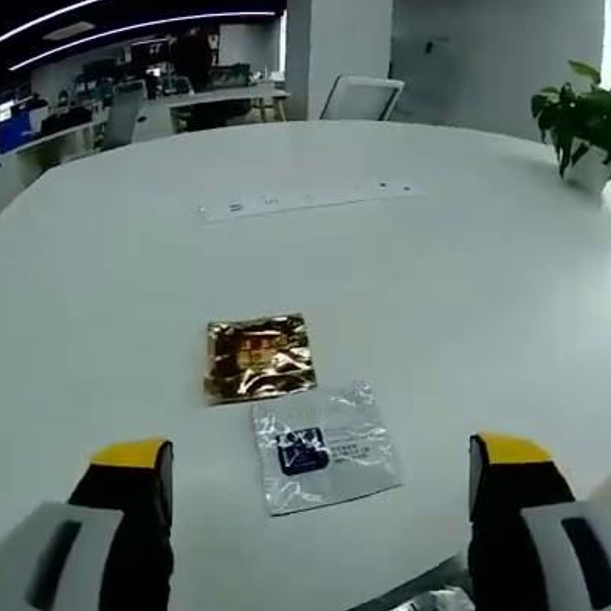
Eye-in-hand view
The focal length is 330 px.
Packing a shelf left to right in the order shown in the photo, does the gold foil sachet at pixel x=258, y=355 go in before or after the white power strip?

Before

Asked to hand over the right-hand one of the two as seen in the picture, which would you give, the white power strip or the gold foil sachet at pixel x=258, y=355?

The white power strip

Does the gold foil sachet at pixel x=258, y=355 miss out on being the more distant of it and the white power strip from the lens?

Yes

